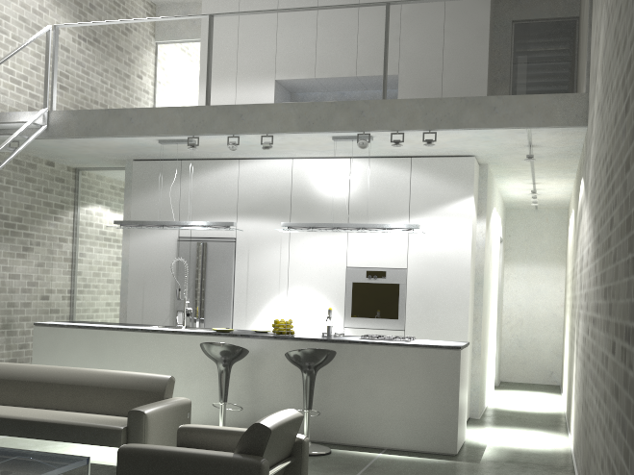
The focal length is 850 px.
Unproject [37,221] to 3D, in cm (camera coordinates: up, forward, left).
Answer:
(21, 1072, 357)

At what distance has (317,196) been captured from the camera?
33.0ft

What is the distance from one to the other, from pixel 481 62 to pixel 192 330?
19.0 feet

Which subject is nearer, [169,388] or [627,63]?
[627,63]

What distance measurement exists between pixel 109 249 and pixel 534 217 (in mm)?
7457

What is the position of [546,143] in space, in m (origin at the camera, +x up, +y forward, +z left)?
(0.94, 8.83, -2.31)

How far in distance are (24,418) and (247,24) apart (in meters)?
8.11

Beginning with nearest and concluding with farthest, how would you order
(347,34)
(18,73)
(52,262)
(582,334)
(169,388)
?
(169,388), (582,334), (18,73), (52,262), (347,34)

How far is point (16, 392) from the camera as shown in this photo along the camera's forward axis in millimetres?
6795

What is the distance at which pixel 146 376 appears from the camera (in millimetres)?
6628

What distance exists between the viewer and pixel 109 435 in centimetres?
584

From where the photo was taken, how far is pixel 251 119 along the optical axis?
28.6ft

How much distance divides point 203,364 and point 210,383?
0.19 metres

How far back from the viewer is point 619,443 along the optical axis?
137 inches

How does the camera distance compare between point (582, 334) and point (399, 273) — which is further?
point (399, 273)

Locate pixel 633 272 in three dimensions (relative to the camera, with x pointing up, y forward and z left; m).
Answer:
(-0.13, 3.21, -1.16)

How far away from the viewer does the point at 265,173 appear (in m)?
10.2

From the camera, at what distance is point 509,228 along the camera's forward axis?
15.1 m

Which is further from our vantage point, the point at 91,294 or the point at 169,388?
the point at 91,294

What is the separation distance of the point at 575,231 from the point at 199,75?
5.98 metres

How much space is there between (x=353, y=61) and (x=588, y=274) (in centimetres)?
646

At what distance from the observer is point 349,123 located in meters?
8.46

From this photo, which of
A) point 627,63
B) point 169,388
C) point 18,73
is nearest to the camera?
point 627,63
